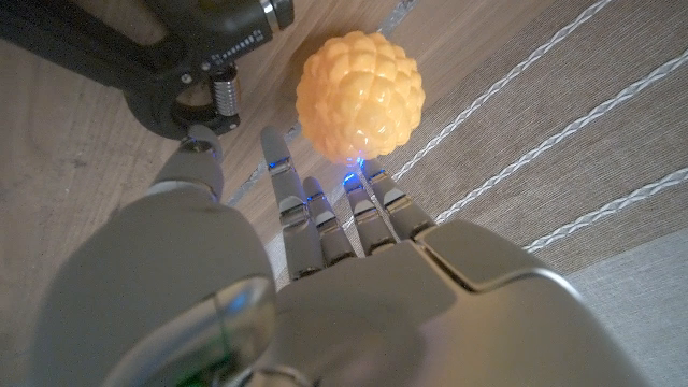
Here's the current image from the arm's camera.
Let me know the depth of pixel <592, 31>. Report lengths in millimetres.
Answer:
310 millimetres
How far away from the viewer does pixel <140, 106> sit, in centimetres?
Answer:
12.8 centimetres
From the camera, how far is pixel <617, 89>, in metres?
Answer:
0.303 metres
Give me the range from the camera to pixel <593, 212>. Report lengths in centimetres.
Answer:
32.5 centimetres
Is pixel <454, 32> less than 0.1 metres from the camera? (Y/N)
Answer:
N
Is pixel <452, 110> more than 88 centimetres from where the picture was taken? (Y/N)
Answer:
N
